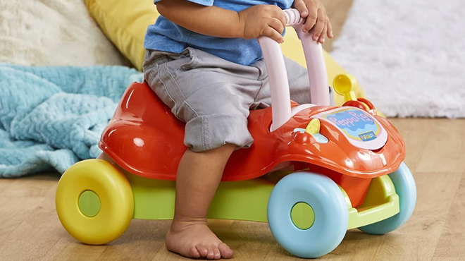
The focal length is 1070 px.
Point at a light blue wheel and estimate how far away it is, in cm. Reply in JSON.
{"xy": [320, 211], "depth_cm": 154.9}
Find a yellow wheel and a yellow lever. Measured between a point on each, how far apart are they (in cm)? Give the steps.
Yellow wheel: pixel (94, 202), depth ≈ 167.1 cm
Yellow lever: pixel (345, 86), depth ≈ 178.7 cm
Offset in the image plane ≈ 44.3 cm
Depth offset = 178.7 - 167.1 = 11.6 cm
Distance = √(offset in the image plane² + depth offset²) = √(44.3² + 11.6²) = 45.8 cm
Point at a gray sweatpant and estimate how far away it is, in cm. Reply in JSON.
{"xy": [215, 94], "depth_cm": 162.5}
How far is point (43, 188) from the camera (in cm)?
199.8
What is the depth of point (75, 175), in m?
1.674
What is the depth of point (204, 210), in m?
1.632
